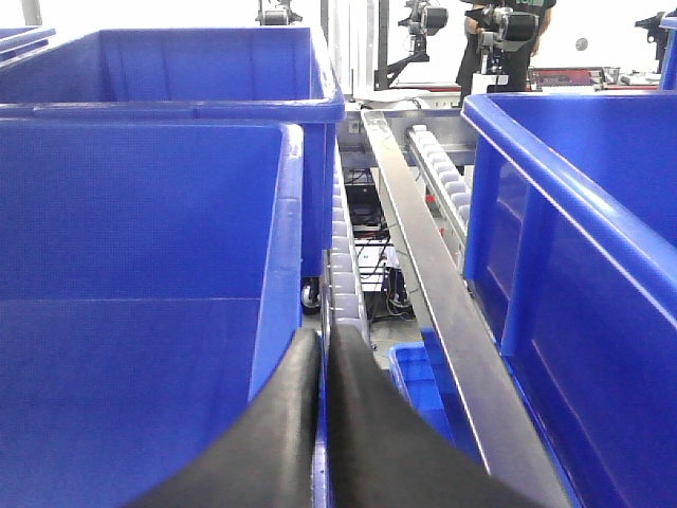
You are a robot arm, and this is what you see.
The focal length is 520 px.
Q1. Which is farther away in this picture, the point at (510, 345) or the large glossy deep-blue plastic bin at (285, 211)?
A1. My answer is the point at (510, 345).

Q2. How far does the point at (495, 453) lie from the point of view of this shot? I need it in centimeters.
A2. 30.9 centimeters.

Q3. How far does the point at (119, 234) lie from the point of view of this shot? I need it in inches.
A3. The point at (119, 234) sits about 17.1 inches away.

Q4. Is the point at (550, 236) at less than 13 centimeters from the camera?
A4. No.

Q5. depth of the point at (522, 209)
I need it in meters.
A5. Looks like 0.374 meters.

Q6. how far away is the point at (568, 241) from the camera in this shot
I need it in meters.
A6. Its depth is about 0.309 meters.

